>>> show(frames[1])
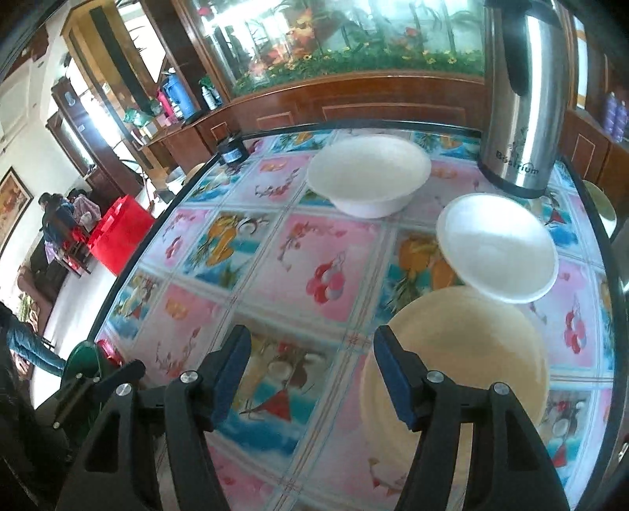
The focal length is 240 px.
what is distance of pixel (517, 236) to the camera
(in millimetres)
186 mm
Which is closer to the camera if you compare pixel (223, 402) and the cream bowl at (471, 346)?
pixel (223, 402)
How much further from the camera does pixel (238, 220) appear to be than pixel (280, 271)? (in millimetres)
79 mm
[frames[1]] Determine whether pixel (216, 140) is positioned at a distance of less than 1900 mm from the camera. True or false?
true
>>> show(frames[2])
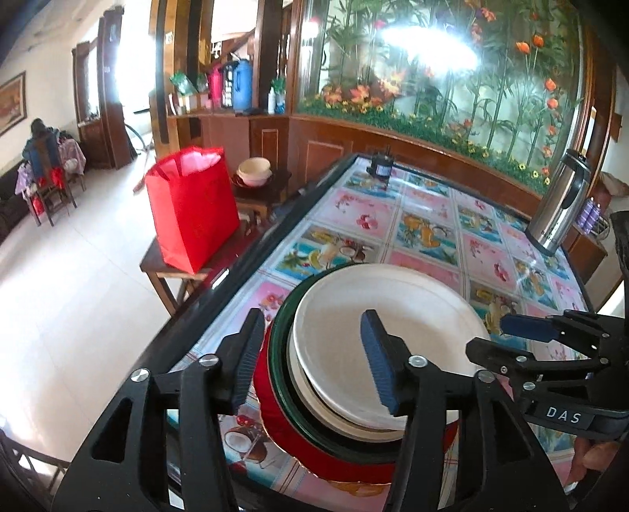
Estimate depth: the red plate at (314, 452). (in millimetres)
129 mm
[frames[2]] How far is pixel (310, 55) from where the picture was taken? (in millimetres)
1054 mm
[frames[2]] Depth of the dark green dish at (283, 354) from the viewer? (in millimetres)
156 mm
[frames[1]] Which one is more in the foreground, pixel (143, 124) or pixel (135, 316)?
pixel (135, 316)
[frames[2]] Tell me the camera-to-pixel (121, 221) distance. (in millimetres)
1557 mm
